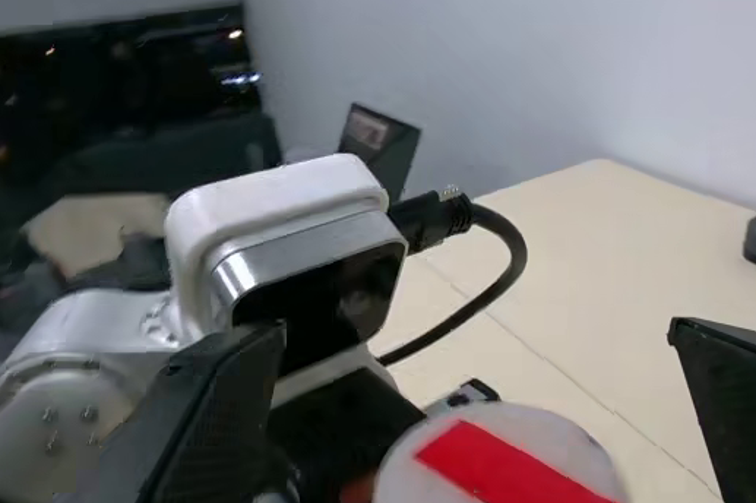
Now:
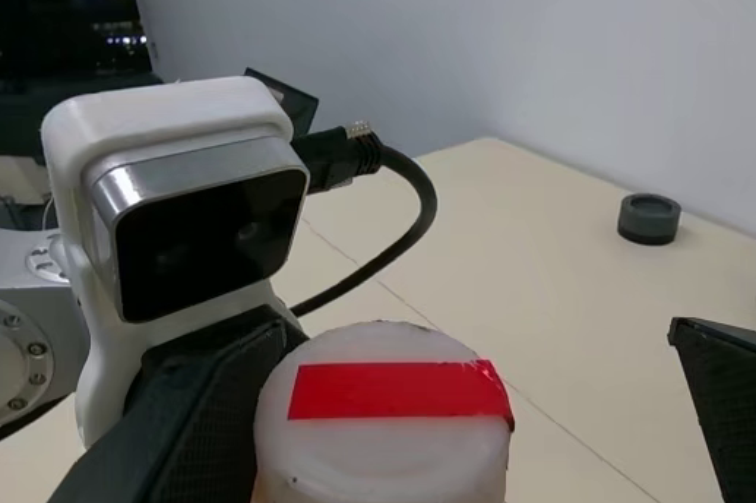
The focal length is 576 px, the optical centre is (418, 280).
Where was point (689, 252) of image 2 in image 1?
out of view
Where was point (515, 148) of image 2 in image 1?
[624, 168]
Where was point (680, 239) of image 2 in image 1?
out of view
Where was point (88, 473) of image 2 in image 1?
on the gripper
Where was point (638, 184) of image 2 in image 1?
out of view
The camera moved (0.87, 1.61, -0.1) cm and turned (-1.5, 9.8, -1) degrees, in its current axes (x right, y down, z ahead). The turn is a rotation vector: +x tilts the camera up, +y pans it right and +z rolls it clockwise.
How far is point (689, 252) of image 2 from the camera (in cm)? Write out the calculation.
In image 1: out of view, so can't triangulate
Depth ≈ 54.4 cm
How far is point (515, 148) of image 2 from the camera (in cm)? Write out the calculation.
In image 1: (624, 168)
Lens distortion: small
Without the rotation = (624, 168) rotated by (1.5, -9.8, 1) degrees = (521, 160)
Parallax in y = 160 − 148 = 12 px
Pixels from centre = 160 − 280 = -120 px
Depth = (focal length × move down − pixels from centre × move ahead) / parallax = (576 × 1.61 − (-120) × (-0.1)) / 12 = (927.36 − 12) / 12 = 915.36 / 12 = 76.3 cm
